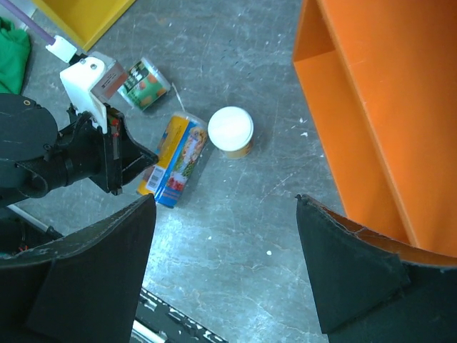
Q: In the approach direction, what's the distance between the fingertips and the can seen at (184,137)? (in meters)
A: For the fingertips to be even with the can seen at (184,137), the arm must advance 0.225 meters.
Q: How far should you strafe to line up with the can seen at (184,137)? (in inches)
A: The TCP must translate sideways to align with the can seen at (184,137), by 2.5 inches left.
